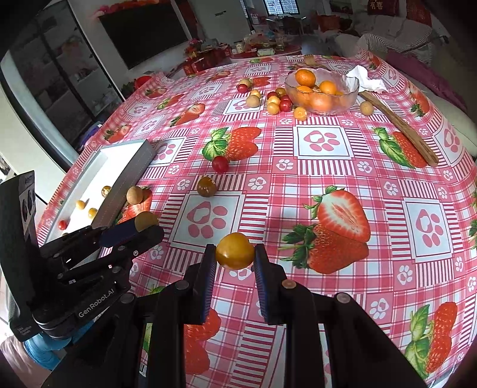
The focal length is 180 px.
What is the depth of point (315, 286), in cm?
12.7
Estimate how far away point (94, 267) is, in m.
0.099
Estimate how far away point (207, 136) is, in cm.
28.3
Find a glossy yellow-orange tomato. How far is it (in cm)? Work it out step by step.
Location: (235, 250)
Edges: (222, 238), (246, 267)
Span in the image = √((246 − 222)² + (267 − 238)²) = 38 px
True span ≈ 2.3 cm
Depth = focal length × true span ÷ span in the image = 180 × 2.3 ÷ 38 = 10.9 cm
